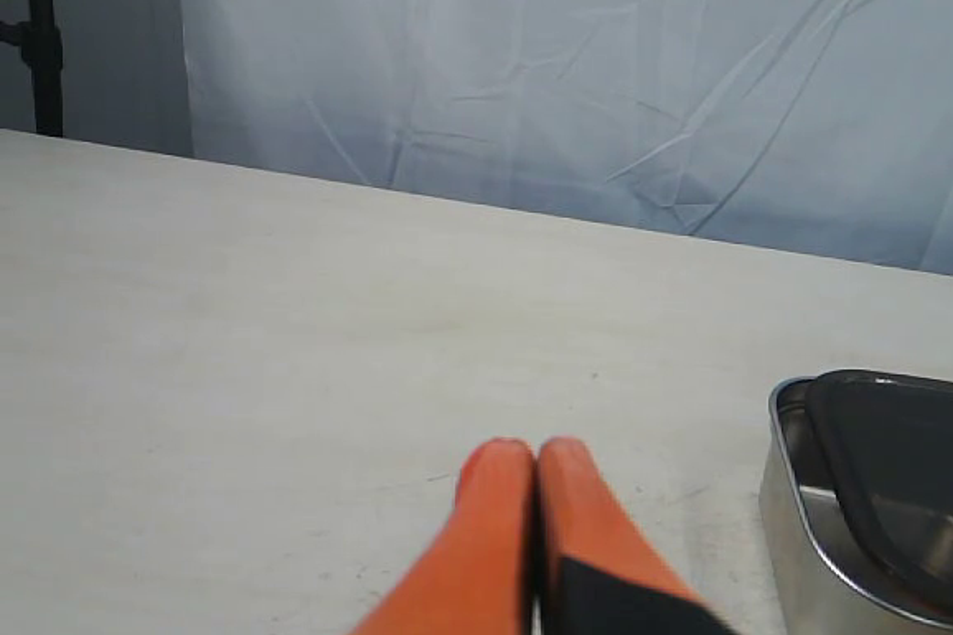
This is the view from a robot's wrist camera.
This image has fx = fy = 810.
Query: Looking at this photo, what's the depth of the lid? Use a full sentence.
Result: The picture puts the lid at a depth of 363 mm.
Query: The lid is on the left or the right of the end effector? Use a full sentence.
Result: With respect to the fingers, the lid is located on the right.
